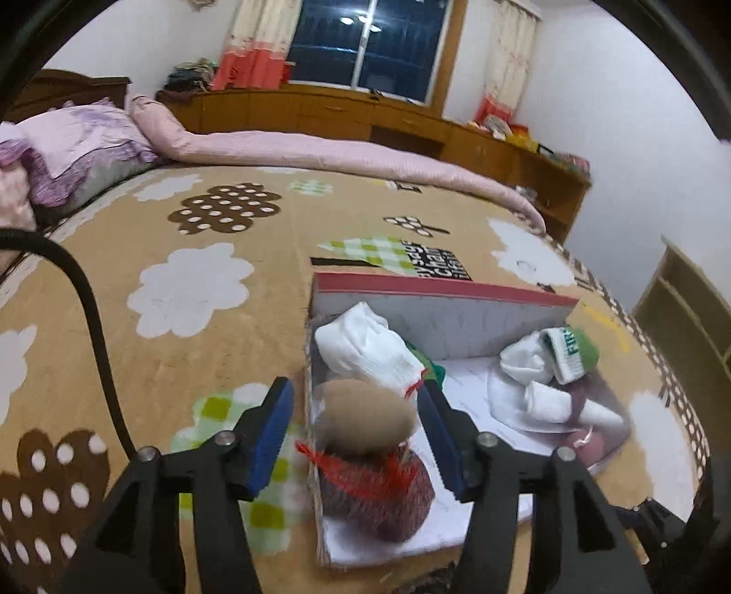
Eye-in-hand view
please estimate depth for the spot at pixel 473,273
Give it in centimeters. roughly 40.6 centimeters
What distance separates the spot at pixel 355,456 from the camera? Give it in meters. roughly 0.134 meters
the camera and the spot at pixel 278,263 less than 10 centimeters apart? nope
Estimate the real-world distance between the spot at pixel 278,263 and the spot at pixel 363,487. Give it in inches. roughly 11.2 inches
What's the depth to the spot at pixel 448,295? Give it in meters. roughly 0.203 meters
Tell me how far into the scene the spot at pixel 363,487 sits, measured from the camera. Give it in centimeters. roughly 12.0 centimeters
